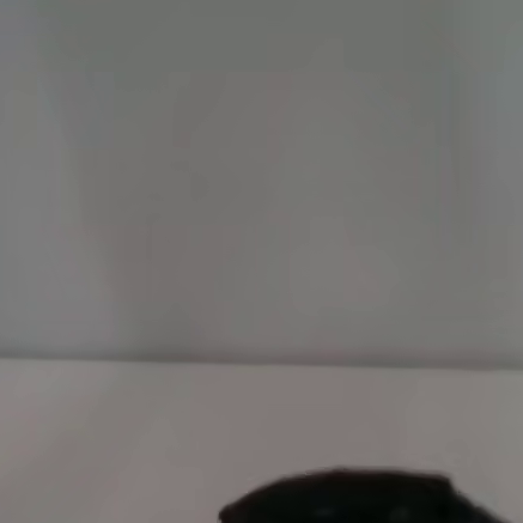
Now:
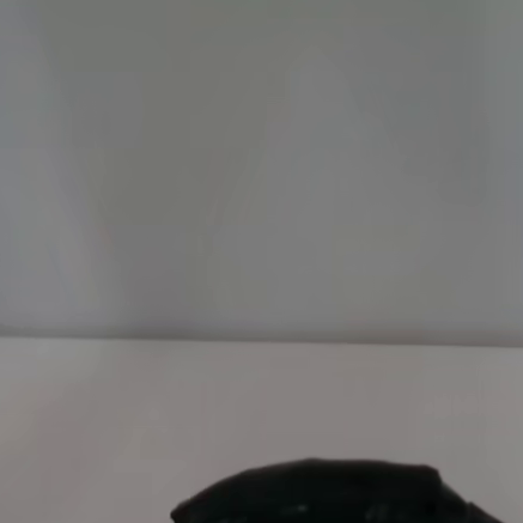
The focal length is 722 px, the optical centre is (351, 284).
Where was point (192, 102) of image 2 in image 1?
[208, 132]
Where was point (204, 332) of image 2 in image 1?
[216, 348]
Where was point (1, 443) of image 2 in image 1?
[26, 455]
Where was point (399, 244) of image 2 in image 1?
[403, 265]
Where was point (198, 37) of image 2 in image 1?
[214, 73]
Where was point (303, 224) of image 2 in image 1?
[312, 246]
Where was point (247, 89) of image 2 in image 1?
[260, 120]
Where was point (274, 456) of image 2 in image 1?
[286, 467]
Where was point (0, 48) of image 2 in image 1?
[27, 82]
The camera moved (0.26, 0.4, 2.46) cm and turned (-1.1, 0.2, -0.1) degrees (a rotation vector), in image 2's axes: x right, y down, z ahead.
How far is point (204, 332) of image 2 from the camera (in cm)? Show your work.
In image 1: (216, 348)
Lens distortion: small
With the camera's turn undone = (216, 348) rotated by (1.1, -0.2, 0.1) degrees = (213, 334)
Parallax in x = 213 - 204 = 9 px, too small to triangulate
Depth: about 54.7 cm
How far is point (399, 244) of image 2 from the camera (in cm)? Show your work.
In image 1: (403, 265)
Lens distortion: small
With the camera's turn undone = (403, 265) rotated by (1.1, -0.2, 0.1) degrees = (401, 251)
Parallax in y = 251 - 244 = 7 px, too small to triangulate
Depth: about 47.1 cm
